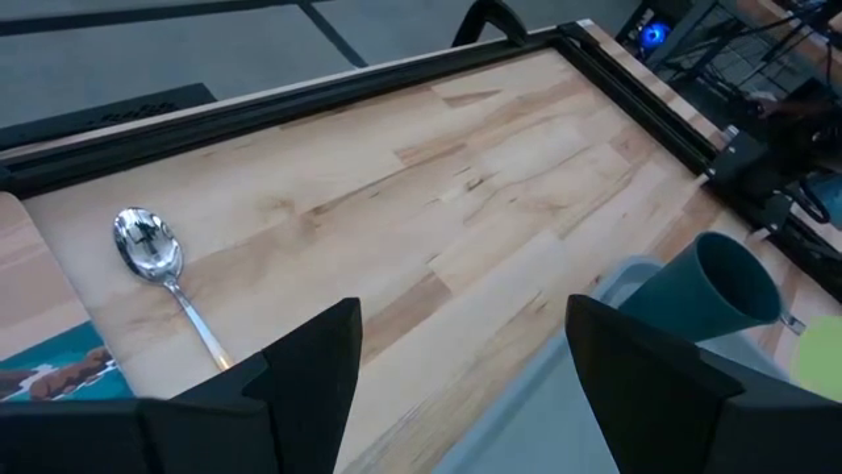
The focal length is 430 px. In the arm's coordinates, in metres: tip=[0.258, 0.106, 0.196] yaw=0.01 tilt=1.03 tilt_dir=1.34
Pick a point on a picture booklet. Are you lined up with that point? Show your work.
Picture booklet: pixel (54, 366)
Spot straight below the gripper: (320, 456)
Gap right in the image ≈ -0.155 m
Gap up in the image ≈ 0.035 m
Image right, in the arm's axes = (cos(yaw), sin(yaw)) = (cos(0.01), sin(0.01)) = (1.000, 0.010)
Image up, in the arm's axes = (-sin(yaw), cos(yaw)) = (-0.010, 1.000)
Move = gap right × image right + gap up × image up = -0.155 × (1.000, 0.010) + 0.035 × (-0.010, 1.000) = (-0.155, 0.033) m
New position = tip + move = (0.258, 0.106) + (-0.155, 0.033) = (0.103, 0.139) m
Distance to move = √((-0.155)² + 0.033²) = 0.158 m
Lined up (within 0.02 m)? 0.158 ≥ 0.02, so no
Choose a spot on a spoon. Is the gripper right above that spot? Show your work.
Spoon: pixel (157, 263)
Spot straight below the gripper: (320, 456)
Gap right in the image ≈ -0.125 m
Gap up in the image ≈ 0.103 m
Image right, in the arm's axes = (cos(yaw), sin(yaw)) = (cos(0.01), sin(0.01)) = (1.000, 0.010)
Image up, in the arm's axes = (-sin(yaw), cos(yaw)) = (-0.010, 1.000)
Move = gap right × image right + gap up × image up = -0.125 × (1.000, 0.010) + 0.103 × (-0.010, 1.000) = (-0.126, 0.102) m
New position = tip + move = (0.258, 0.106) + (-0.126, 0.102) = (0.132, 0.208) m
Distance to move = √((-0.126)² + 0.102²) = 0.162 m
Lined up (within 0.02 m)? 0.162 ≥ 0.02, so no
